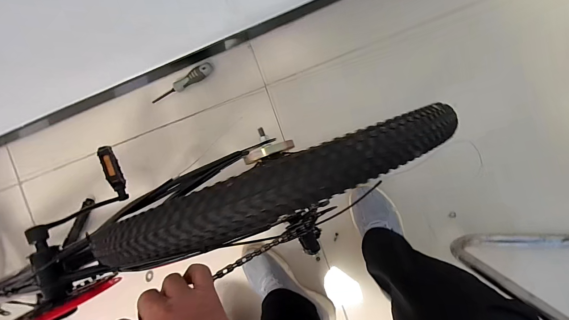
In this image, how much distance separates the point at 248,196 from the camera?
0.22 m

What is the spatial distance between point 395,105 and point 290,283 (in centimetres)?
58.2

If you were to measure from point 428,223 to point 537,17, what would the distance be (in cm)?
55.4

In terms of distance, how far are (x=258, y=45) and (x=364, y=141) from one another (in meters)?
0.61

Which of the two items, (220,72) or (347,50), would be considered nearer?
(220,72)

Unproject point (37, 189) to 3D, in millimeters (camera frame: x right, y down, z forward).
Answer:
(-783, 94, 919)

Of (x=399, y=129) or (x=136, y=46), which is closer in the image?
(x=399, y=129)

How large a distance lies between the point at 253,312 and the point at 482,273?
0.57 m

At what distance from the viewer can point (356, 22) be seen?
839mm

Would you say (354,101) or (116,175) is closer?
(116,175)

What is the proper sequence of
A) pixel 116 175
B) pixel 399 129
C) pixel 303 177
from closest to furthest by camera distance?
1. pixel 303 177
2. pixel 399 129
3. pixel 116 175

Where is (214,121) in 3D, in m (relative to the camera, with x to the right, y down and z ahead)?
(-0.189, -0.105, 0.786)

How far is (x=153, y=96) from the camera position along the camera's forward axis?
0.78m

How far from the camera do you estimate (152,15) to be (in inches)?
33.53

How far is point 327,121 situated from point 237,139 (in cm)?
26.1

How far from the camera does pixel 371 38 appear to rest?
33.21 inches

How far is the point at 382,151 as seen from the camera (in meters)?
0.24

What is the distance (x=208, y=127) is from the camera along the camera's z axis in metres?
0.79

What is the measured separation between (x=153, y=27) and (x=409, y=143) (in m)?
0.88

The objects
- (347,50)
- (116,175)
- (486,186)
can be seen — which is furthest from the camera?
(347,50)

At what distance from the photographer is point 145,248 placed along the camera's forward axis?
24.6cm

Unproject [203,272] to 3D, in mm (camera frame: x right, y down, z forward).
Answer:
(-86, 119, 307)

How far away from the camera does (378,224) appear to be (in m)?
0.66
